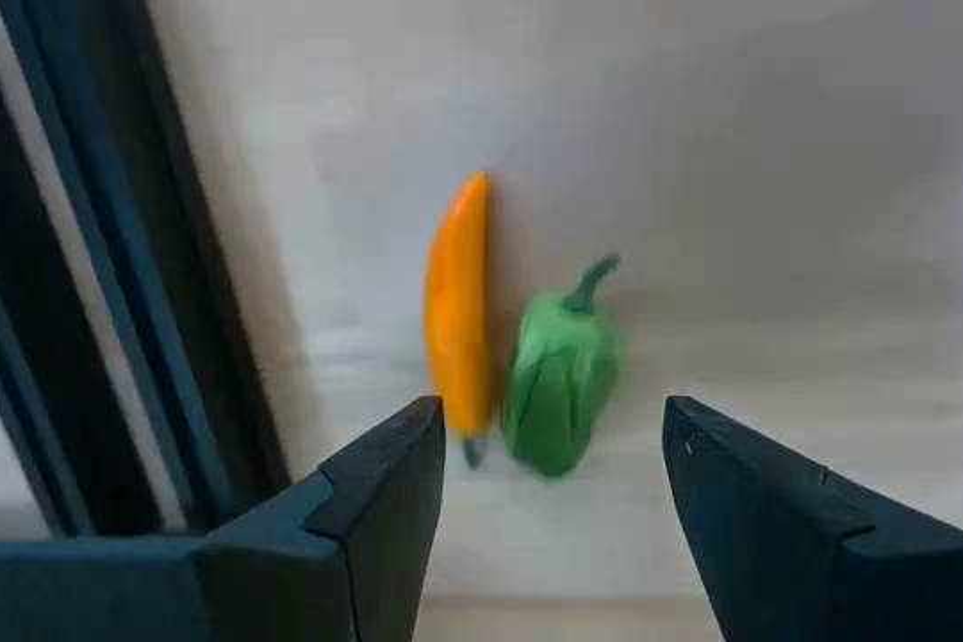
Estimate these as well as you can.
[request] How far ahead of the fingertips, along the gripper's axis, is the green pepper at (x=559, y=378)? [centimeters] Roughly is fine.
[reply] The green pepper at (x=559, y=378) is 1 cm ahead.
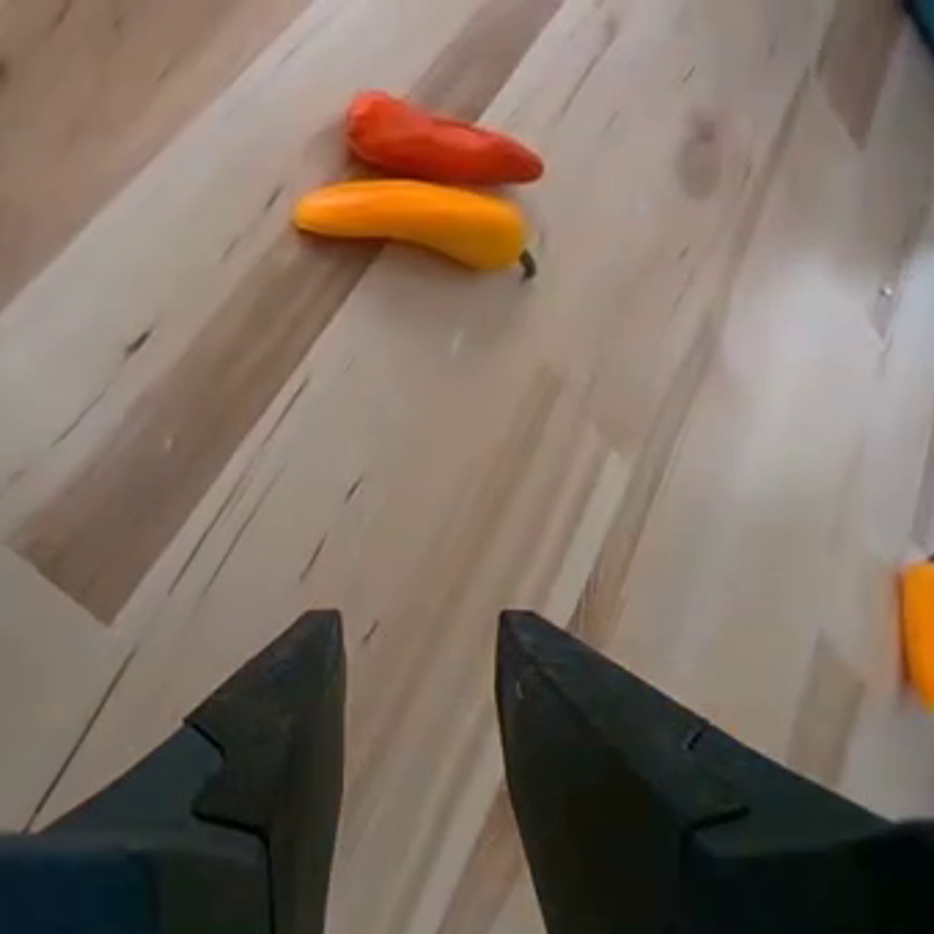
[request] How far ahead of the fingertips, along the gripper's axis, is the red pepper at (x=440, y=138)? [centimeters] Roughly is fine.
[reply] The red pepper at (x=440, y=138) is 11 cm ahead.
